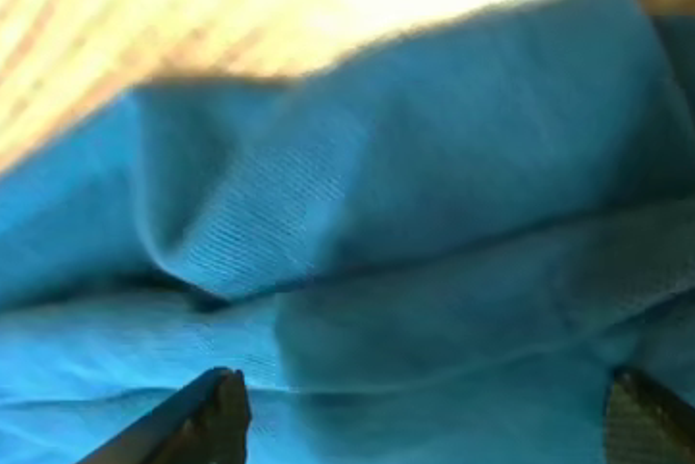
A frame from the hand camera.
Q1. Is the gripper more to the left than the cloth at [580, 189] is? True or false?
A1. True.

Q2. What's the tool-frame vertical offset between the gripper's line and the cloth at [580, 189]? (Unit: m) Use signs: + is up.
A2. +0.023

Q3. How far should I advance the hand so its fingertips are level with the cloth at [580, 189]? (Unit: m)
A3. 0.028

